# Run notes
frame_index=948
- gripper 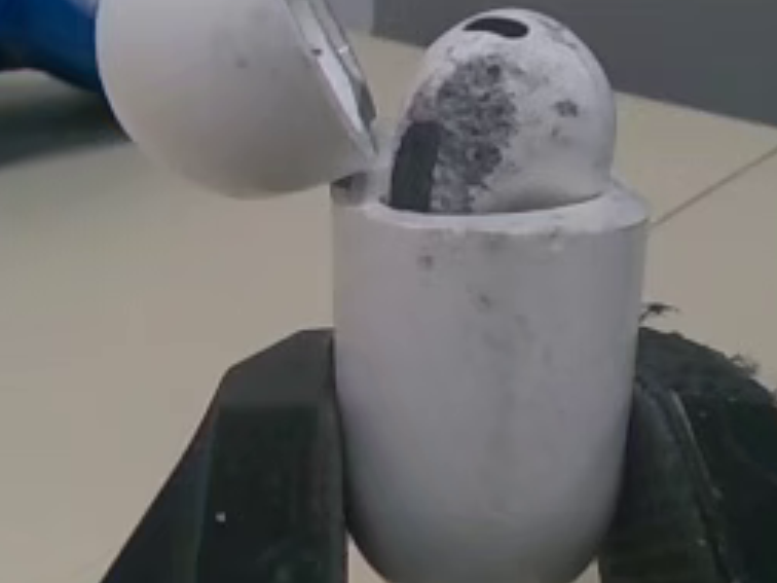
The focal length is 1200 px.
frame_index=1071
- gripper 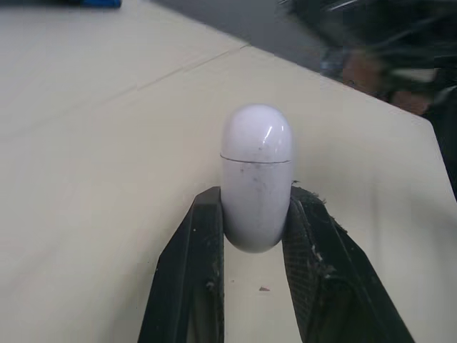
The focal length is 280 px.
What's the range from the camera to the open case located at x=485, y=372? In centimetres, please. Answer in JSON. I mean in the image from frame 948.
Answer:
{"estimate_cm": 7.4}
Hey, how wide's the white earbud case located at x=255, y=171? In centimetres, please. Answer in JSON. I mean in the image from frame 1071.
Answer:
{"estimate_cm": 2.0}
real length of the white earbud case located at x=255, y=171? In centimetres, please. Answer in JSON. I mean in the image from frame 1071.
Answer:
{"estimate_cm": 4.2}
